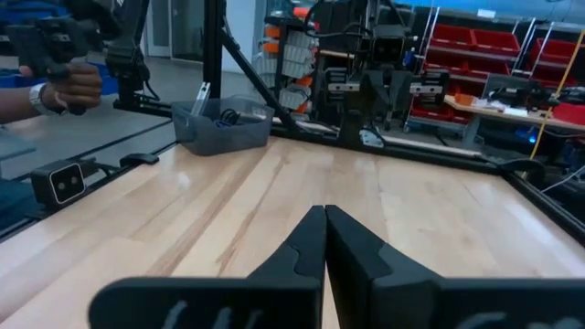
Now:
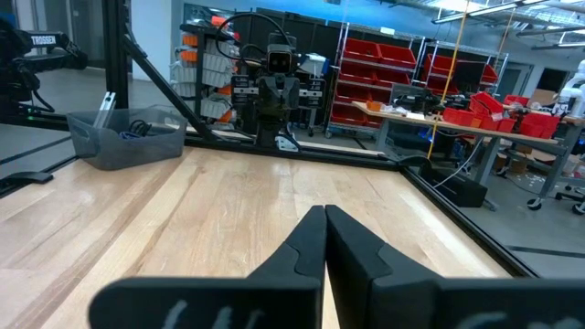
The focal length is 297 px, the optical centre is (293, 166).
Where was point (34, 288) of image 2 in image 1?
[147, 259]
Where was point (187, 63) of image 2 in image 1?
[269, 54]
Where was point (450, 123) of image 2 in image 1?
[562, 122]
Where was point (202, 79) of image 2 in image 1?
[282, 70]
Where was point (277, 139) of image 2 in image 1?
[361, 133]
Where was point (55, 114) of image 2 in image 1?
[160, 102]
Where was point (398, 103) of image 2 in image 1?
[494, 97]
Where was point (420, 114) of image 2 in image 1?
[522, 110]
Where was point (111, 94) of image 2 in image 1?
[206, 84]
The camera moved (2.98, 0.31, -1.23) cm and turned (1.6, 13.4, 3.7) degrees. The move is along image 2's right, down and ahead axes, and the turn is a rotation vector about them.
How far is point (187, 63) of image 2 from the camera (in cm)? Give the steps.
In image 1: (269, 54)
Lens distortion: small
Without the rotation = (269, 54) rotated by (-1.6, -13.4, -3.7) degrees = (190, 62)
Shift in x = 190 − 187 = 3 px, too small to triangulate
Estimated depth ≈ 246.4 cm
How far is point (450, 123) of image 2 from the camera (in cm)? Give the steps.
In image 1: (562, 122)
Lens distortion: small
Without the rotation = (562, 122) rotated by (-1.6, -13.4, -3.7) degrees = (453, 124)
Shift in x = 453 − 450 = 3 px, too small to triangulate
Estimated depth ≈ 246.2 cm
